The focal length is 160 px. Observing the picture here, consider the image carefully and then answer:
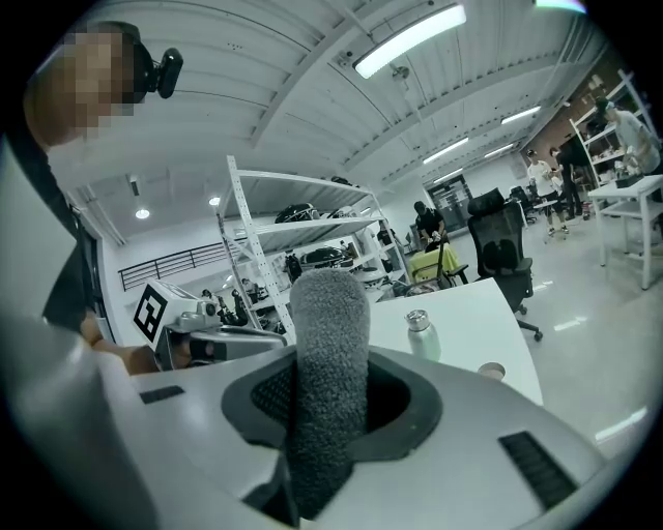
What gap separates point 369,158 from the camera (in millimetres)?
3033

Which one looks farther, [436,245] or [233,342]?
[436,245]

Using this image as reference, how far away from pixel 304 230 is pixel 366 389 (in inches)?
50.78

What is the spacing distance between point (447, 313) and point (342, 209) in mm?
1554

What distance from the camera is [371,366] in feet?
0.24

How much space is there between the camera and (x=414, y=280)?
5.708 feet

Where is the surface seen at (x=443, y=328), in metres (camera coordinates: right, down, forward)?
(0.356, 0.205, 0.429)

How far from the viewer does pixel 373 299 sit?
1.49 meters

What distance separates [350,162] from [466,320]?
329.7cm

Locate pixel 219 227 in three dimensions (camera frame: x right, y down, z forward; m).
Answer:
(-1.005, -0.335, 1.171)

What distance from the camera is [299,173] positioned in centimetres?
267.5

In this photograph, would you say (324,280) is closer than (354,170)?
Yes

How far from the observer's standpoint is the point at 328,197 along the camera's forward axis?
6.032 feet

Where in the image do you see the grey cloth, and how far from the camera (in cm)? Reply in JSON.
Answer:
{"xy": [330, 351], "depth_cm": 6.7}

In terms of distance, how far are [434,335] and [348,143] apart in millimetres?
3083

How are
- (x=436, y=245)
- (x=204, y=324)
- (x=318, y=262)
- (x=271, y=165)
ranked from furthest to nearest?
(x=436, y=245)
(x=271, y=165)
(x=318, y=262)
(x=204, y=324)

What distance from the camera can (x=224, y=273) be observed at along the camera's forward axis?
19.067 feet

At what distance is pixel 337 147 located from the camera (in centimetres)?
236.6
